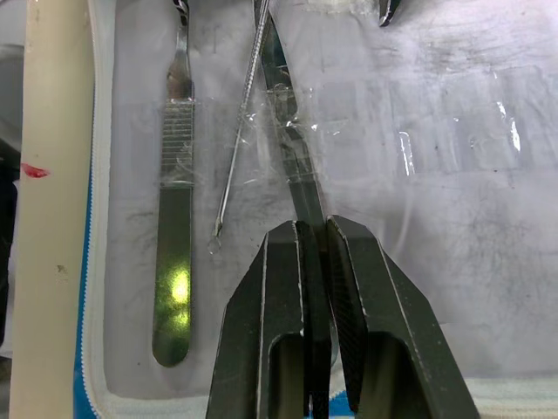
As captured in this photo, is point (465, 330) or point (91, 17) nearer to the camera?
point (465, 330)

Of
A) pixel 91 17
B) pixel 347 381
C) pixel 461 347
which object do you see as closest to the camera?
pixel 347 381

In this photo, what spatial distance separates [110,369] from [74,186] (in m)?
0.063

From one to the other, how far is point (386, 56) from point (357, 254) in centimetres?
7.9

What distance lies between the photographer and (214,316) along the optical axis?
4.21 inches

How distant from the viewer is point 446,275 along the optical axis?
0.349ft

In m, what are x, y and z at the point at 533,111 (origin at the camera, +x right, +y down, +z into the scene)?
(0.086, -0.032, 0.114)

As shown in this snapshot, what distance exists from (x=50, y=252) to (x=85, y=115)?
0.166 feet

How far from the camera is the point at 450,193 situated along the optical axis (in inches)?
4.35

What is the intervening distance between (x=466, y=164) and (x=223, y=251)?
0.277 feet

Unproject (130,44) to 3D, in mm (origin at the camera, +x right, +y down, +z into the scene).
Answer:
(-54, -59, 124)

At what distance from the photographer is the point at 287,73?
0.394 feet

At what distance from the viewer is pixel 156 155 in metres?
0.116

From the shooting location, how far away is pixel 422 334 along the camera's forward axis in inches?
2.33

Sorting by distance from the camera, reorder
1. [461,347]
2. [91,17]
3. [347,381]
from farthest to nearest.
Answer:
1. [91,17]
2. [461,347]
3. [347,381]

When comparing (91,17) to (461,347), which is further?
(91,17)

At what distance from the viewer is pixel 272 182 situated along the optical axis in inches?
4.45

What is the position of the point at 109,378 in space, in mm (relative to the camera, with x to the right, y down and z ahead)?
(-53, 54, 106)

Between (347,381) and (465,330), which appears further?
(465,330)

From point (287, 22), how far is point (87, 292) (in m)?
0.116

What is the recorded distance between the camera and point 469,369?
102 mm

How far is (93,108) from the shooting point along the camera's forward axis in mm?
123

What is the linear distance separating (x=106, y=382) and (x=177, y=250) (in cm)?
4.7
